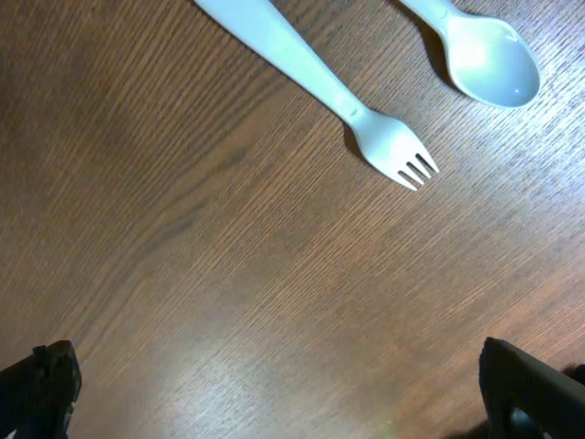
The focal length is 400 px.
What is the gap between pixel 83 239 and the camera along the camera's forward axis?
226mm

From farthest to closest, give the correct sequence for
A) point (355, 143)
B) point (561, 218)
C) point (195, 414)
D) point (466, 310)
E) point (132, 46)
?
point (195, 414) → point (466, 310) → point (561, 218) → point (355, 143) → point (132, 46)

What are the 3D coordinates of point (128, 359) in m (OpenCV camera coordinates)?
(-0.117, 0.100, 0.276)

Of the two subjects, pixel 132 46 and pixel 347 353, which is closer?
pixel 132 46

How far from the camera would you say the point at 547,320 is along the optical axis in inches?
11.65

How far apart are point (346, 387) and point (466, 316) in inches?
4.13

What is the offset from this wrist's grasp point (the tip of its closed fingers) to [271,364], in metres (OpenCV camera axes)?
(-0.010, 0.072, 0.197)

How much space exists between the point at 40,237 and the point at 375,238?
200 mm

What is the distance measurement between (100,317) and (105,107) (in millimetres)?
141

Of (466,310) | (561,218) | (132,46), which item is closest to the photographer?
(132,46)

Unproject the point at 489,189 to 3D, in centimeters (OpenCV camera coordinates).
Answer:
(11.5, -1.8, 23.7)

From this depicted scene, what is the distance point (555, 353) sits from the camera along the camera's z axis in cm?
31.5

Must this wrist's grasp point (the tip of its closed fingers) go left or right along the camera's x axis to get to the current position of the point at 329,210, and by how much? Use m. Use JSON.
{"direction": "right", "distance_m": 0.027}

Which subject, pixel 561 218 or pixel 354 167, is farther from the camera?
pixel 561 218

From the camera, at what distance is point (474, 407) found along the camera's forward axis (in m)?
0.340

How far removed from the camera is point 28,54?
6.92 inches

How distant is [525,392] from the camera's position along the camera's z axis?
0.075 meters

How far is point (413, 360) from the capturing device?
0.996 ft

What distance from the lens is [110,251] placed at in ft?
0.759

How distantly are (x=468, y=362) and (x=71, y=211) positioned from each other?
30.0cm

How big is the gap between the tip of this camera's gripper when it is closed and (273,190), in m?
0.138

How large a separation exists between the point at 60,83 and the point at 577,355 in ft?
1.308

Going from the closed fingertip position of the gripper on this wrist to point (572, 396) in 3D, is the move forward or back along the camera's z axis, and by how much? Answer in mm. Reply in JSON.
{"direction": "back", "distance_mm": 26}

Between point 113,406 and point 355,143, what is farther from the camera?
point 113,406

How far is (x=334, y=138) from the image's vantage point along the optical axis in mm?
212

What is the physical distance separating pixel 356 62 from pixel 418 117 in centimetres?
4.5

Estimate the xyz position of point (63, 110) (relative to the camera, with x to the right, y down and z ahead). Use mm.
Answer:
(-114, -54, 189)
